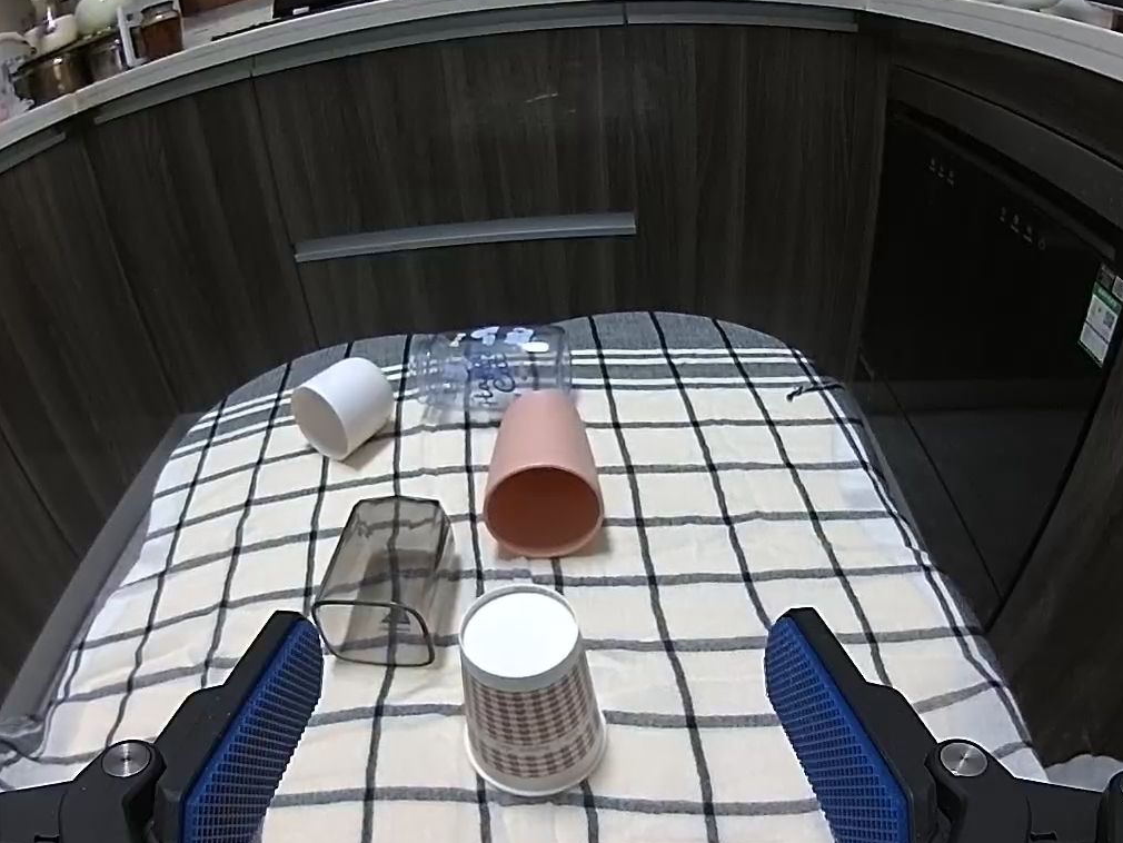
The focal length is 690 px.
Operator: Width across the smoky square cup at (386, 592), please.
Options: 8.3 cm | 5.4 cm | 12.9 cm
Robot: 8.3 cm
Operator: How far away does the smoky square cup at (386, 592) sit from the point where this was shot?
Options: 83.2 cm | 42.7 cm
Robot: 42.7 cm
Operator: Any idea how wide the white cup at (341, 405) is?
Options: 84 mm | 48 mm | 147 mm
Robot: 84 mm
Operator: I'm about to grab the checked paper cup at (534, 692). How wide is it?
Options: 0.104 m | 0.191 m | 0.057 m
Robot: 0.057 m
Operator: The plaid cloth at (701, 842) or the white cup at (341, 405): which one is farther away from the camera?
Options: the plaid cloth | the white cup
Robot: the white cup
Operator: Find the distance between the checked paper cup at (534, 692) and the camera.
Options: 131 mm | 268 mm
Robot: 268 mm
